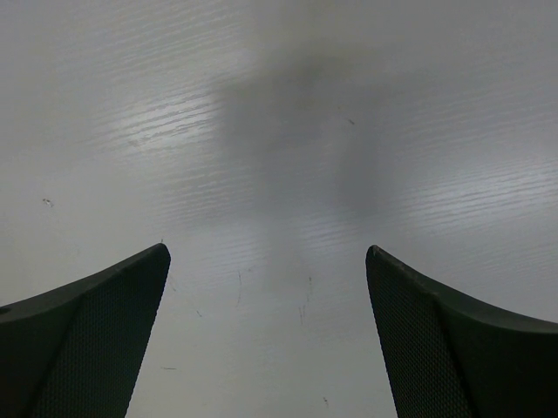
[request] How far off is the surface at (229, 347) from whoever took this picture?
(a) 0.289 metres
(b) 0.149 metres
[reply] (a) 0.289 metres
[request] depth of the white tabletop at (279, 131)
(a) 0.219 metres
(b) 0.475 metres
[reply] (a) 0.219 metres
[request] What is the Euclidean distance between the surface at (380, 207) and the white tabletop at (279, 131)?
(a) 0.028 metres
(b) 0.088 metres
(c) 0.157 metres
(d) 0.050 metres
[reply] (b) 0.088 metres
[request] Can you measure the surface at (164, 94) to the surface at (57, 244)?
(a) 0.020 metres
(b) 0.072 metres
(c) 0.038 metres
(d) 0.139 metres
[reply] (d) 0.139 metres
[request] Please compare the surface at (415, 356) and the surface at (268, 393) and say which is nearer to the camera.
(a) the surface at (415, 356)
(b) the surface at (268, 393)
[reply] (a) the surface at (415, 356)
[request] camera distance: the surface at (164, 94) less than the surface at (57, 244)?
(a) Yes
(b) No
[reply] (a) Yes
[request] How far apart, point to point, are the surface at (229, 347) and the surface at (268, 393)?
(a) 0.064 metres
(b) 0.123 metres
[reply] (a) 0.064 metres
